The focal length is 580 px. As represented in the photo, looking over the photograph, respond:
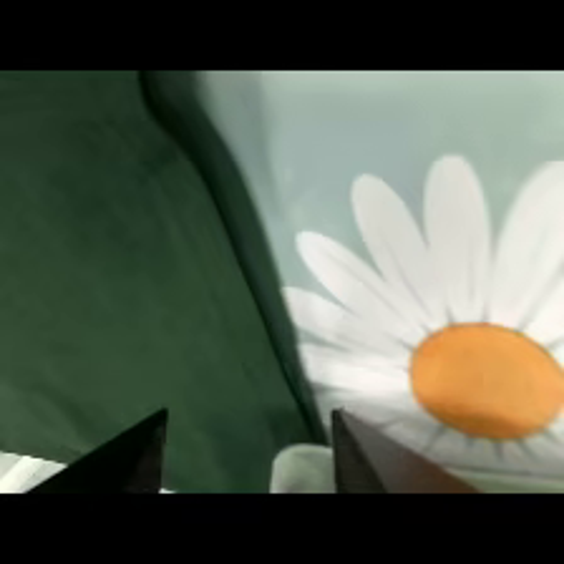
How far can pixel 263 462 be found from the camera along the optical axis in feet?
0.702

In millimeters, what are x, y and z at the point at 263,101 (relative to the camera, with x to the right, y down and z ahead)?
(5, -52, 140)

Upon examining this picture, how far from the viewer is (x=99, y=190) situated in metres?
0.176

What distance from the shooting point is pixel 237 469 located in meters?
0.222

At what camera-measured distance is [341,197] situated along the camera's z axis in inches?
5.70

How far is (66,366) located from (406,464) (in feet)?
0.476

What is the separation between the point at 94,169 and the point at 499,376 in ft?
0.422

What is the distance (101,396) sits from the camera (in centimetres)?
23.6

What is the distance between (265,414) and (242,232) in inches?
2.66

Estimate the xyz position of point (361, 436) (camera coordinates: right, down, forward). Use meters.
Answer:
(0.034, 0.036, 0.169)

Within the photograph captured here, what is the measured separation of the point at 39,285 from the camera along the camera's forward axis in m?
0.215

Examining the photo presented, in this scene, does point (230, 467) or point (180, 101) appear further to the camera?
point (230, 467)

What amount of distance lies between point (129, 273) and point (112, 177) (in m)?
0.033

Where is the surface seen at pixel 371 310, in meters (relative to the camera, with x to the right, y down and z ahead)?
(0.035, -0.001, 0.159)

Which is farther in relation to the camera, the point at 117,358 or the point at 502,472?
the point at 117,358

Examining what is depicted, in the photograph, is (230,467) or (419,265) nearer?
(419,265)

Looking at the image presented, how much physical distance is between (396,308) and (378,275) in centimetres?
1.1

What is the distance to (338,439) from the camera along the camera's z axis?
18.5cm

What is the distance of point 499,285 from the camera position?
13.9 cm

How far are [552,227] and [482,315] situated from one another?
28 millimetres

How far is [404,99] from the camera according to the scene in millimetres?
126
